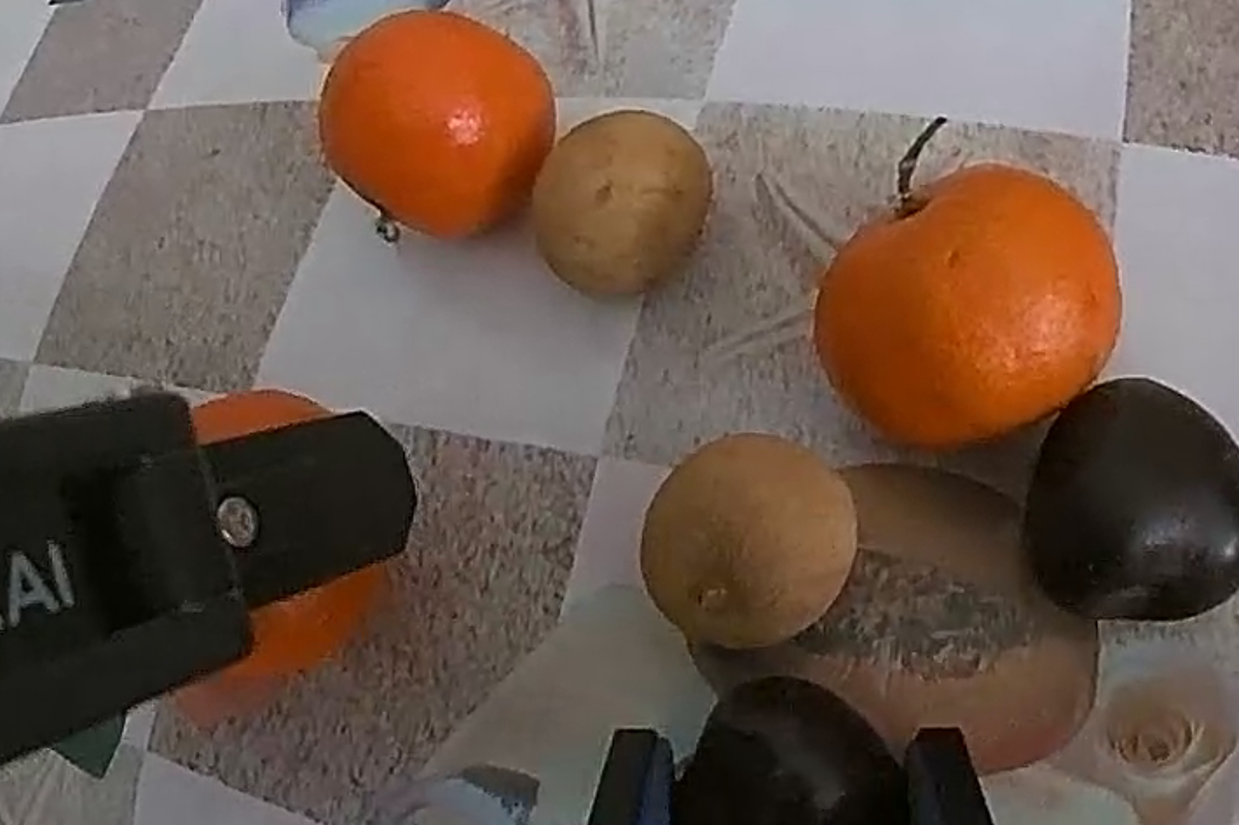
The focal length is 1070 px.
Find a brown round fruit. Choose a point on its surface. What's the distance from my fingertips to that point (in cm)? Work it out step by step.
Where the fingertips would meet: pixel (784, 783), depth ≈ 12.9 cm
Brown round fruit: pixel (620, 204), depth ≈ 13.4 cm
Forward = object depth - fingertip depth = 13.4 - 12.9 = 0.5 cm
Right of the fingertips ≈ -2.1 cm
Down from the fingertips ≈ -7.3 cm
Straight-line distance = sqrt(forward^2 + right^2 + down^2) = sqrt(0.5^2 + (-2.1)^2 + (-7.3)^2) = 7.6 cm
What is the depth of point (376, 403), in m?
0.157
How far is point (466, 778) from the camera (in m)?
0.136
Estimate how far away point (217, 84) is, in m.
0.189
